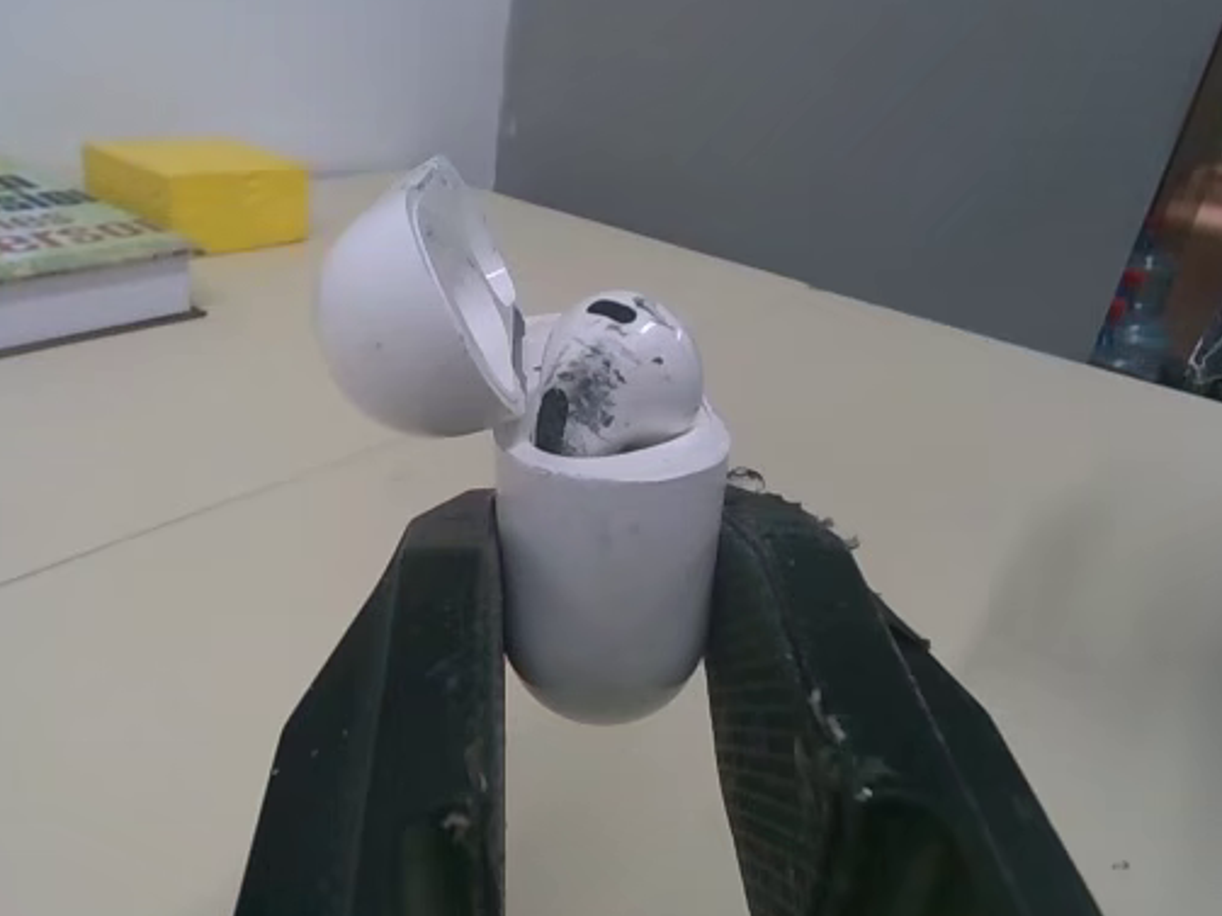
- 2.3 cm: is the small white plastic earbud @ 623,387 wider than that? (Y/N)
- N.
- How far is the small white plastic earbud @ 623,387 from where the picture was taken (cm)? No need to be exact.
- I'd say 8 cm.
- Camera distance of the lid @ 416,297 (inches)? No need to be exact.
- 3 in from the camera.
